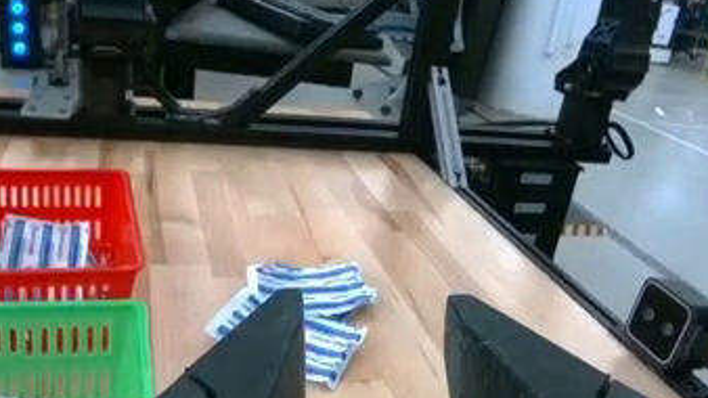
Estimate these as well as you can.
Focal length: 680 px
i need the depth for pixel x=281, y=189 646 mm.
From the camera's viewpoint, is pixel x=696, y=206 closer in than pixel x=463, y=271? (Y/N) N.
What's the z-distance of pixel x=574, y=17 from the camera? 3214 mm.
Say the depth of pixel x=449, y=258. 557 mm.
